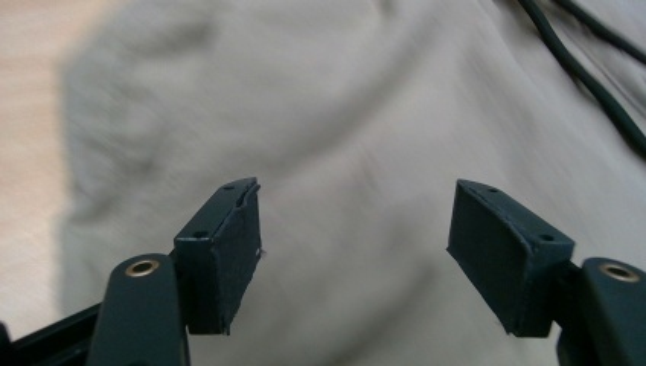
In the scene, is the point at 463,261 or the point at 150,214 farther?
the point at 150,214

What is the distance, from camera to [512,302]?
2.84 inches

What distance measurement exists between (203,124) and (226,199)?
78 mm

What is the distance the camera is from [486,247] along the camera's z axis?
82 mm

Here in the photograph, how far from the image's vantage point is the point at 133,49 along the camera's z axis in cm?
17.2

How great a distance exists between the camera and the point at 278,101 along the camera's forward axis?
16.0 cm

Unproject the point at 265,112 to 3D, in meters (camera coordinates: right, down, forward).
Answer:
(-0.027, -0.034, 0.157)

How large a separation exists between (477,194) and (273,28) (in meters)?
0.15

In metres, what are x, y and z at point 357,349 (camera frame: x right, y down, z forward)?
(0.011, 0.056, 0.110)

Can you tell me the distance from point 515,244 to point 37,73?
0.697ft

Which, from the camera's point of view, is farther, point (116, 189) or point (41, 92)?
point (41, 92)

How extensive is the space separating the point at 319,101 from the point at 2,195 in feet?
0.44

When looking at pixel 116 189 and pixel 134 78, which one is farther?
pixel 134 78

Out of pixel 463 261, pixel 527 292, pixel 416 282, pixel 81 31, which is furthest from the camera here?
pixel 81 31

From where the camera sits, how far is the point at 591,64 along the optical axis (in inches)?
7.82

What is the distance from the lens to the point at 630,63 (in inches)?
7.70

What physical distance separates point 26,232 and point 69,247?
0.060ft

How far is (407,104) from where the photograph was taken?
0.544 feet

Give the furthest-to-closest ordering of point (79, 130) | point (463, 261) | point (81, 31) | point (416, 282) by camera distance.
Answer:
1. point (81, 31)
2. point (79, 130)
3. point (416, 282)
4. point (463, 261)

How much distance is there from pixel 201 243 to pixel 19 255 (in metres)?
0.10

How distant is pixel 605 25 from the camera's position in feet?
0.69

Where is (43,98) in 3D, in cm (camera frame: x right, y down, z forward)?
(-13.0, -4.0, 15.3)

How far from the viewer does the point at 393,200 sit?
138mm
